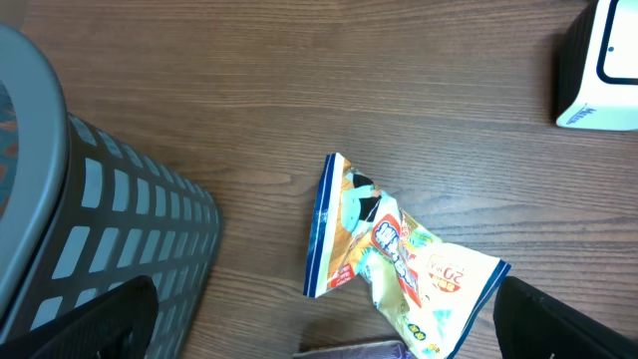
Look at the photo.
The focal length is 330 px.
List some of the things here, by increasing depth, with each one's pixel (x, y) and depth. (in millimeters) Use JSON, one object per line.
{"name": "gray plastic basket", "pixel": [87, 213], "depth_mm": 165}
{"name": "colorful snack wrapper", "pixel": [432, 290], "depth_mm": 311}

